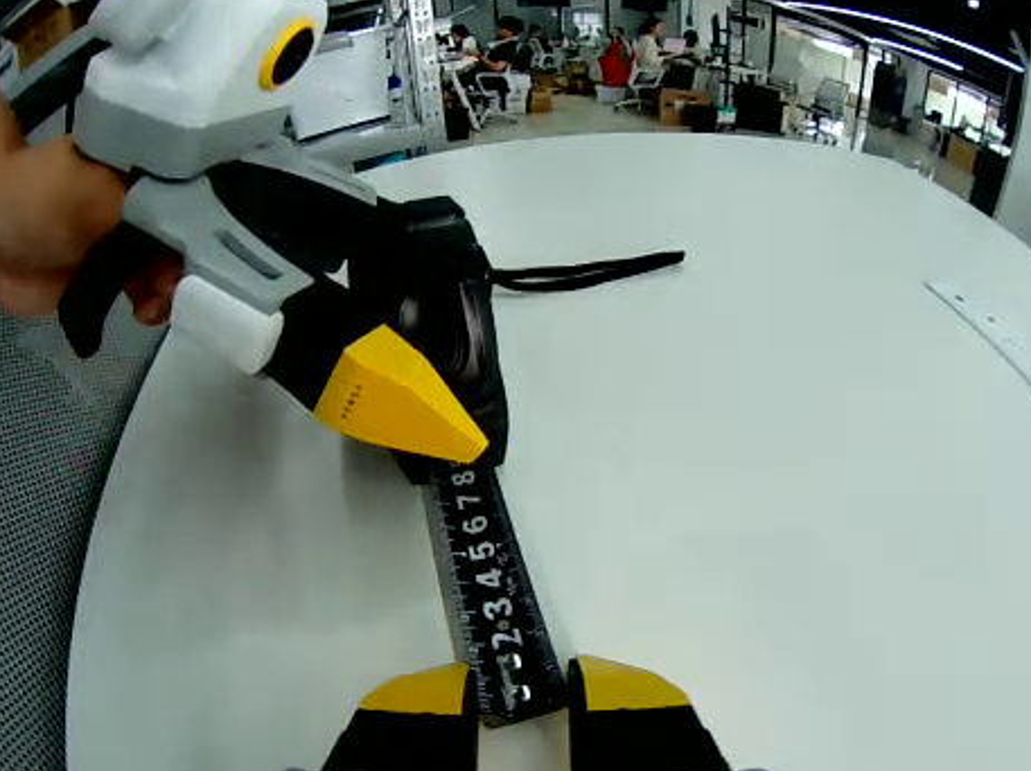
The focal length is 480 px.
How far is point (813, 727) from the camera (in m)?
0.102
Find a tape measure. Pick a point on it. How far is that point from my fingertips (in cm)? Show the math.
Where the fingertips would meet: pixel (544, 656), depth ≈ 12.5 cm
Tape measure: pixel (499, 625), depth ≈ 12.1 cm
Forward = object depth − fingertip depth = 12.1 − 12.5 = -0.4 cm
Right of the fingertips ≈ -1.2 cm
Down from the fingertips ≈ -1.2 cm
Distance = √(forward² + right² + down²) = √((-0.4)² + (-1.2)² + (-1.2)²) = 1.7 cm
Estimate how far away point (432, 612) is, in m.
0.138
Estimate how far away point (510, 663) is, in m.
0.113
